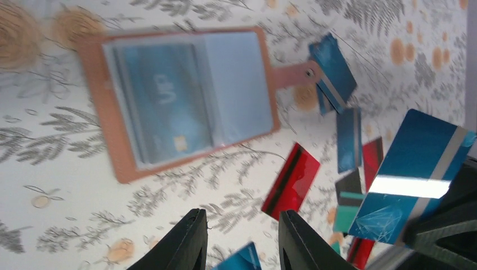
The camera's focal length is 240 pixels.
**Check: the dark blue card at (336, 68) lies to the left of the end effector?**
no

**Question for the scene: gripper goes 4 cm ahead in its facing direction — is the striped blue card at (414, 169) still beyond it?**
yes

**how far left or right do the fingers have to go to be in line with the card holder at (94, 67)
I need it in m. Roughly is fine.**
0.10 m to the left, approximately.

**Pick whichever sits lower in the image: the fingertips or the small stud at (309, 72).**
In the image, the fingertips appear lower than the small stud at (309, 72).

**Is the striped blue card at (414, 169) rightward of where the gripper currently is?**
yes

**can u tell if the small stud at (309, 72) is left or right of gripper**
Right, no doubt.

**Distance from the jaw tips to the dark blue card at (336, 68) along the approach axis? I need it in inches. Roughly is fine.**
Estimated 9 in.

